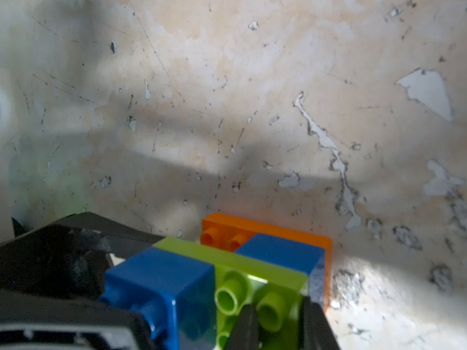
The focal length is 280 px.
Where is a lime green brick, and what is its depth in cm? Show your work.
Pixel: (250, 281)
Opposite edges: (217, 340), (241, 255)
Apparent size = √((241 - 217)² + (340 - 255)²) = 88 px
Physical size ≈ 3.0 cm
Distance from the camera = focal length × physical size / apparent size = 280 × 3.0 / 88 = 9.5 cm
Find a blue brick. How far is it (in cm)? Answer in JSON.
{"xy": [164, 284], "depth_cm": 9.1}
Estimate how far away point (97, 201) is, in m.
0.183
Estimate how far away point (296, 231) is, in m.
0.116
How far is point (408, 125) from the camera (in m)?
0.092
